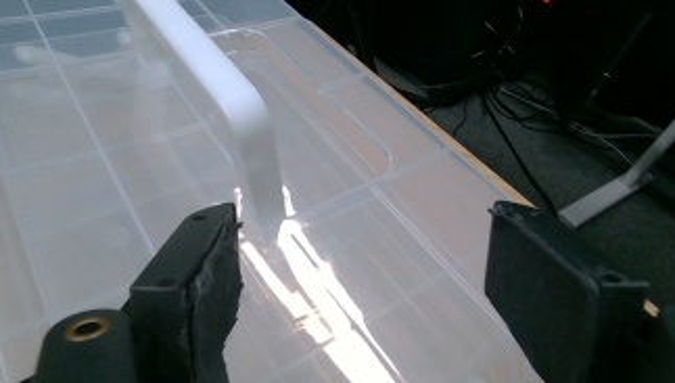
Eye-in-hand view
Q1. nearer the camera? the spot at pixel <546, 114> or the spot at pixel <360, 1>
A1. the spot at pixel <360, 1>

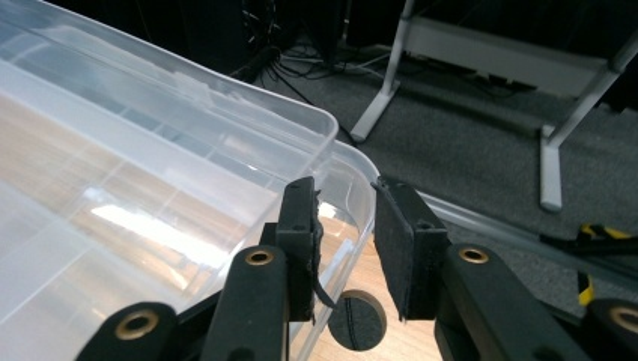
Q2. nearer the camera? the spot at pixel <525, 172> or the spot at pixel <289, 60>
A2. the spot at pixel <525, 172>

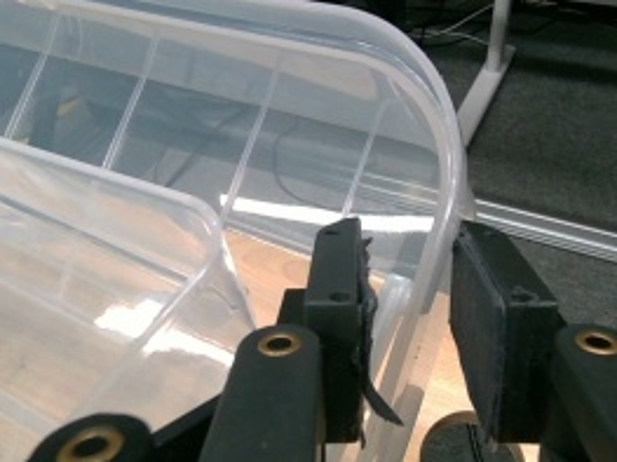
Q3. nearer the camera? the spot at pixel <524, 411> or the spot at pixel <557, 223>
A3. the spot at pixel <524, 411>

